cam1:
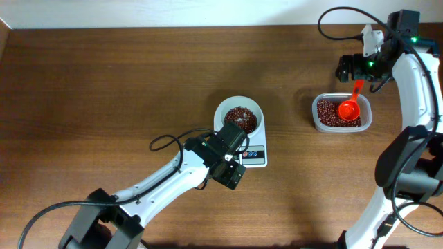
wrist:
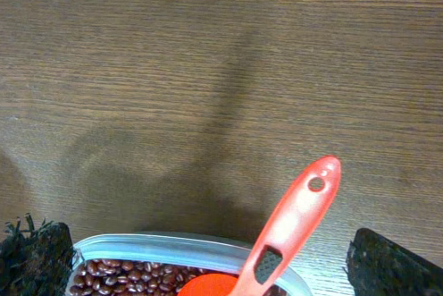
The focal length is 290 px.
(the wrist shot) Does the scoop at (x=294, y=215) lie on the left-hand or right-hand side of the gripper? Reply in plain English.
Right, as far as I can tell.
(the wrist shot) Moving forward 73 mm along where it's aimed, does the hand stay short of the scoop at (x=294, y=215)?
No.
